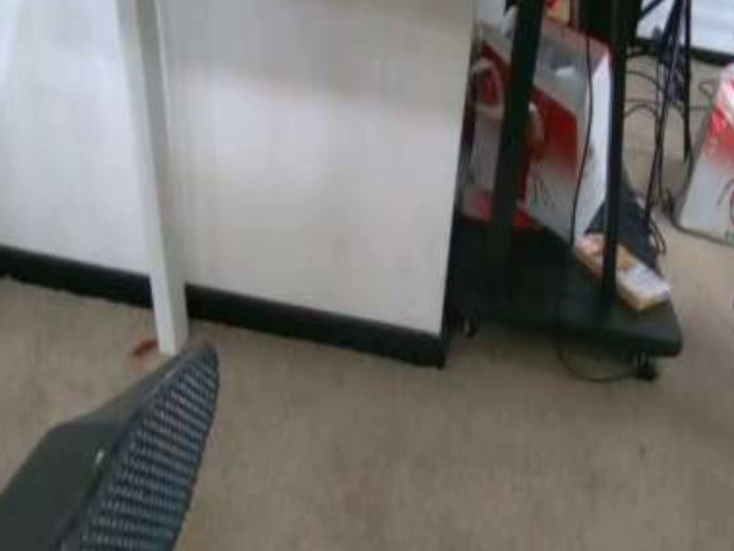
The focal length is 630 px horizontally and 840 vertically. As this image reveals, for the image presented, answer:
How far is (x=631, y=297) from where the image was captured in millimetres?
1076

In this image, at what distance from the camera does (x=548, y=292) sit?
1091 mm

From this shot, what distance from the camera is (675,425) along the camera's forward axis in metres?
0.984

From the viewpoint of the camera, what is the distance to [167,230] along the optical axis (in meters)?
0.947

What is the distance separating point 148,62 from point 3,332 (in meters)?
0.443

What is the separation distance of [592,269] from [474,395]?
1.088 ft

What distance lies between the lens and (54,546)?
0.249 ft

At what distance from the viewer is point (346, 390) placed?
986 mm

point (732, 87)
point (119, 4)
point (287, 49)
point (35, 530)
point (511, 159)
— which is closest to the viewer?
point (35, 530)

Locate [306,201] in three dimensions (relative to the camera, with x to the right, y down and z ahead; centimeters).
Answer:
(-8.8, -8.3, 97.6)

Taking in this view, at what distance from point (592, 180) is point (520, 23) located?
25.0cm

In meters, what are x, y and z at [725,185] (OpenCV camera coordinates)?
(0.851, -0.160, 1.407)

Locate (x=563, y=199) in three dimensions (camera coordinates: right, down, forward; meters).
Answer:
(0.362, -0.103, 1.117)

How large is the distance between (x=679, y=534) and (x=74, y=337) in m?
0.940

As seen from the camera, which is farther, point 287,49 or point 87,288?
point 87,288

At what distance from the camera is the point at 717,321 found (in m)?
1.205

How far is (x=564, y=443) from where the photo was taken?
3.076ft

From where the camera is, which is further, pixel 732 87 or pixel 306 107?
pixel 732 87

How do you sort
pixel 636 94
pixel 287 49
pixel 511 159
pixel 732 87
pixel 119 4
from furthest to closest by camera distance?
pixel 636 94, pixel 732 87, pixel 511 159, pixel 287 49, pixel 119 4

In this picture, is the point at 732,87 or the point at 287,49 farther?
the point at 732,87

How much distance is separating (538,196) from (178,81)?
0.644 m

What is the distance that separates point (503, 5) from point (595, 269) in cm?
44.6

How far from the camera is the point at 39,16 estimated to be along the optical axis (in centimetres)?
94.5
